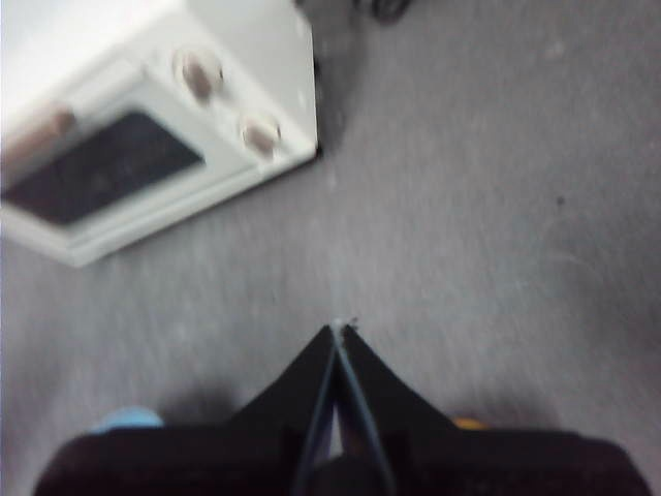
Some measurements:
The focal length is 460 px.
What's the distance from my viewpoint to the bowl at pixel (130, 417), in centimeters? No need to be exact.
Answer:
37
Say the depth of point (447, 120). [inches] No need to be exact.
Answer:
16
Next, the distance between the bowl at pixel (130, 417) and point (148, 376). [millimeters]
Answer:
86
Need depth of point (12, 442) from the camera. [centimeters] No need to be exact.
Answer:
52
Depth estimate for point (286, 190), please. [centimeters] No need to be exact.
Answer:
48
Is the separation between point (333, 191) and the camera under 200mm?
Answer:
no
